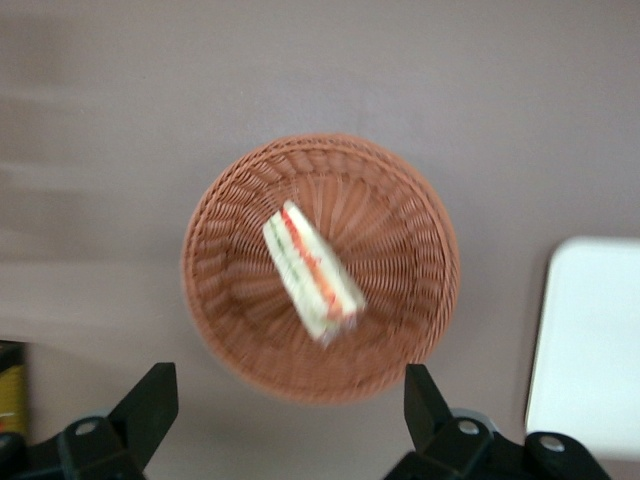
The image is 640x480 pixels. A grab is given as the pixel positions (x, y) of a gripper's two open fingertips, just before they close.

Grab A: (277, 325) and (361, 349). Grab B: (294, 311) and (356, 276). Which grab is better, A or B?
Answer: B

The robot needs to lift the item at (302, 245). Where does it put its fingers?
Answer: [[278, 289], [336, 245]]

